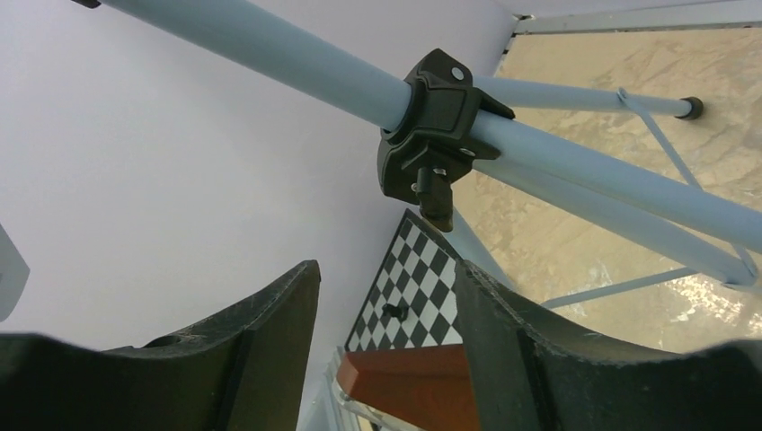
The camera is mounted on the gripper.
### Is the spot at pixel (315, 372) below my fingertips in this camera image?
yes

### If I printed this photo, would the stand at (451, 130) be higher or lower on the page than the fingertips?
higher

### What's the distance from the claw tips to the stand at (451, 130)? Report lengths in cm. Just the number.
6.4

